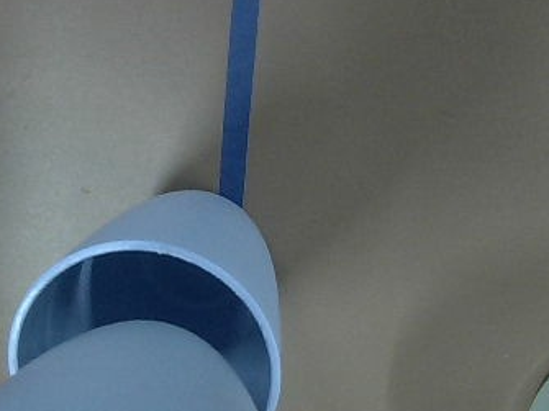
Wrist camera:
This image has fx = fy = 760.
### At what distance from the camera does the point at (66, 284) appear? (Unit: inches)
9.2

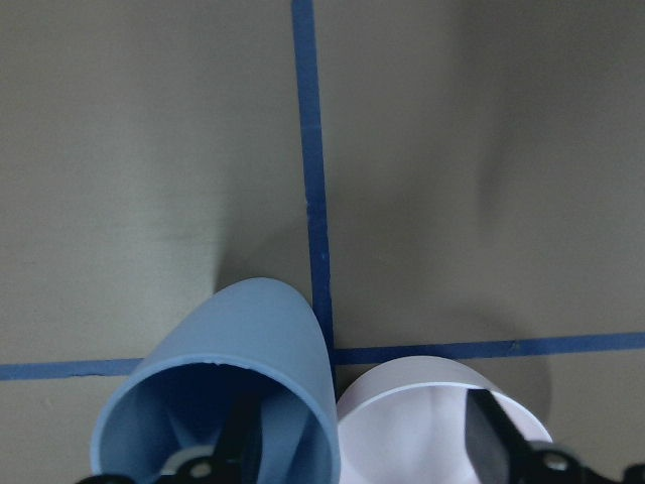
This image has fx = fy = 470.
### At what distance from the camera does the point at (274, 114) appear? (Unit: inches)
8.2

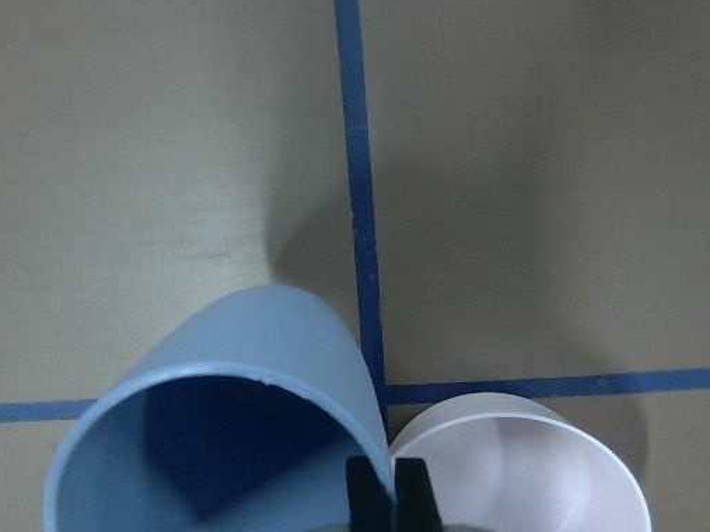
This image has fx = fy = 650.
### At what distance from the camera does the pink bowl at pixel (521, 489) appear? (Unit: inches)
12.7

